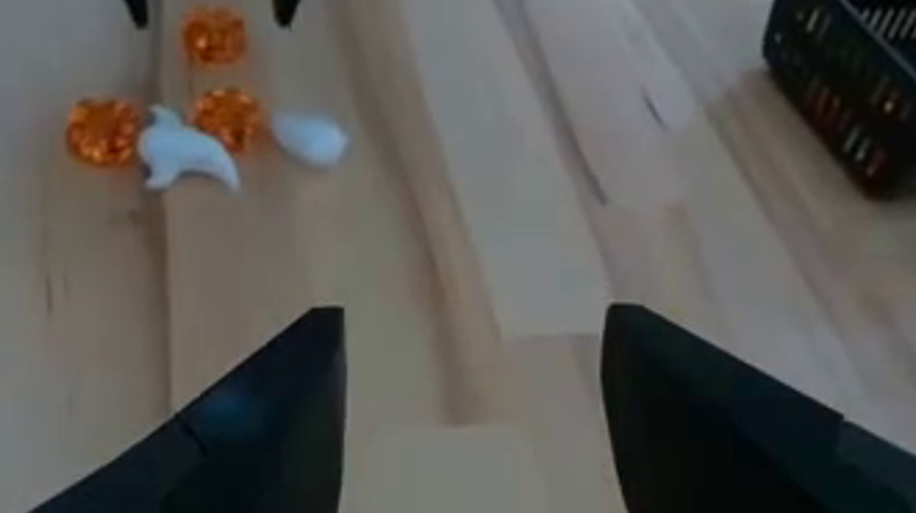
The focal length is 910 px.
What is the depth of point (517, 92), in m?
0.342
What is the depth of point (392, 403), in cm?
23.9
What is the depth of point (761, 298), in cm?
29.2
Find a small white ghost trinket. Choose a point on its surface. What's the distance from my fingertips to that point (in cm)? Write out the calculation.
Where the fingertips would meet: pixel (473, 344), depth ~ 10.9 cm
Small white ghost trinket: pixel (312, 140), depth ~ 29.9 cm
Forward = object depth - fingertip depth = 29.9 - 10.9 = 19.0 cm
Right of the fingertips ~ -3.5 cm
Down from the fingertips ~ -3.5 cm
Distance = sqrt(forward**2 + right**2 + down**2) = sqrt(19.0**2 + (-3.5)**2 + (-3.5)**2) = 19.6 cm
